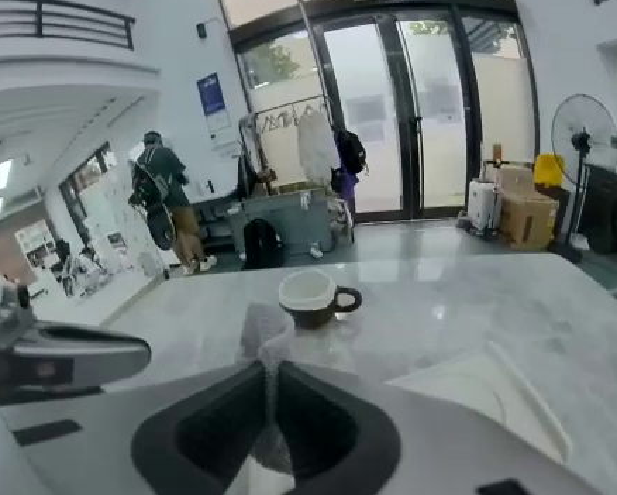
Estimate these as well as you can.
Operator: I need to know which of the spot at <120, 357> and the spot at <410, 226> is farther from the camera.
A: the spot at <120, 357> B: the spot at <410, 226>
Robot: B
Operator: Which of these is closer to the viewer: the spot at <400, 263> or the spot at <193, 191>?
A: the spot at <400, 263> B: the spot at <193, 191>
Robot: A
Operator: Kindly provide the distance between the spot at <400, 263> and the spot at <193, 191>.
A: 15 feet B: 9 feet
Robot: B
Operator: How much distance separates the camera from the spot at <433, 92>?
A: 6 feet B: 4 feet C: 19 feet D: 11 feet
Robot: A
